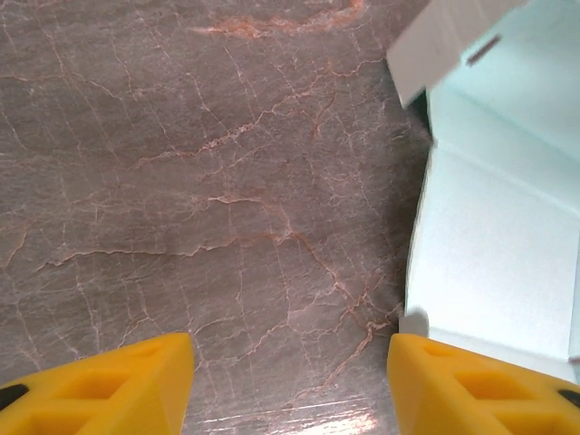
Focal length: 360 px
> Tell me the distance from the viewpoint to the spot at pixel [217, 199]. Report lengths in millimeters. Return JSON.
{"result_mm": 160}
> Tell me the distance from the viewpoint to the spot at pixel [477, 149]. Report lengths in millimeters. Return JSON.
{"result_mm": 219}
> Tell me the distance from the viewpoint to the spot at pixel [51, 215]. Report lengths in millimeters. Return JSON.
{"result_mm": 135}
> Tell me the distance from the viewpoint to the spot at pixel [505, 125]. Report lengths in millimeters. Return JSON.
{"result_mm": 224}
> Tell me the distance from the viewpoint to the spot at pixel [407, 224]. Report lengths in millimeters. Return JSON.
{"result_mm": 198}
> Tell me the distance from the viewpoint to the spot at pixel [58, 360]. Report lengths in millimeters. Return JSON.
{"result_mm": 132}
